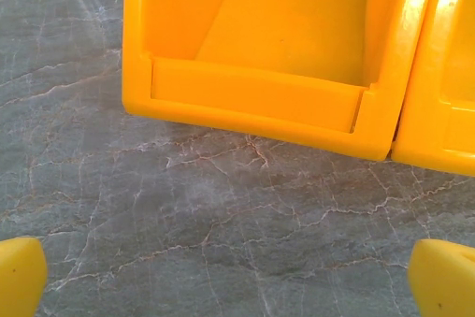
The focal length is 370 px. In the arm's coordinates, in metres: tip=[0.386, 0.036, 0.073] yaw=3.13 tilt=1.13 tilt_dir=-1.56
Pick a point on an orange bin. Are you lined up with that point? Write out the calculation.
Orange bin: at (275, 7)
Going straight down, the gripper lands at: (235, 311)
Offset right in the picture ≈ 0.032 m
Offset up in the picture ≈ 0.186 m
Picture right, in the arm's axes = (cos(yaw), sin(yaw)) = (cos(3.13), sin(3.13)) = (-1.000, 0.012)
Picture up, in the arm's axes = (-sin(yaw), cos(yaw)) = (-0.012, -1.000)
Move = offset right · picture right + offset up · picture up = 0.032 · (-1.000, 0.012) + 0.186 · (-0.012, -1.000) = (-0.034, -0.186) m
Goal = tip + move = (0.386, 0.036) + (-0.034, -0.186) = (0.352, -0.150) m
Distance to move = √((-0.034)² + (-0.186)²) = 0.189 m
Lined up (within 0.02 m)? 0.189 ≥ 0.02, so no
